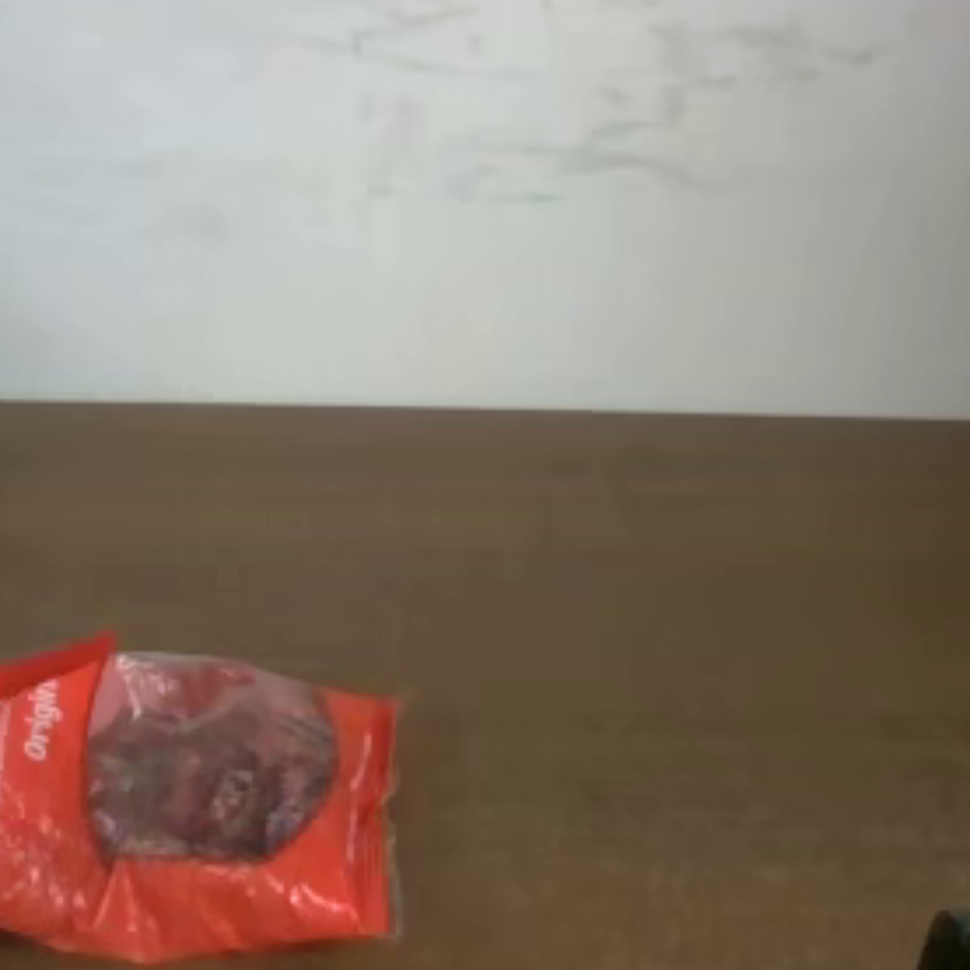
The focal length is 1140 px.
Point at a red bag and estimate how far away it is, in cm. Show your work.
Pixel: (113, 800)
Edge pixels: (84, 949), (130, 655)
Span in the image = √((130 - 84)² + (949 - 655)²) = 298 px
Physical span ≈ 8.4 cm
Depth = focal length · physical span / span in the image = 1140 · 8.4 / 298 = 32.1 cm
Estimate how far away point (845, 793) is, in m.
0.36
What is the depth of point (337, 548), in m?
0.49
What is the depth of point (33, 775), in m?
0.30
